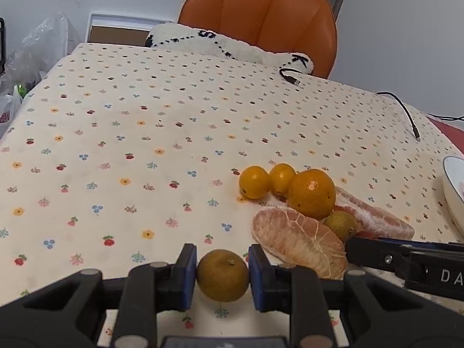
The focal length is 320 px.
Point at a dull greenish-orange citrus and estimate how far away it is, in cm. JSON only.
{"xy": [222, 276], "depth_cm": 13.3}
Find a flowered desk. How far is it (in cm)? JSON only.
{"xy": [126, 131], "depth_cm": 27.9}
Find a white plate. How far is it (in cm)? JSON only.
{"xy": [455, 199], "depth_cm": 27.8}
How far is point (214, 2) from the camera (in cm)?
85.6
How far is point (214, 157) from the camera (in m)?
0.281
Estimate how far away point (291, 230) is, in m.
0.208
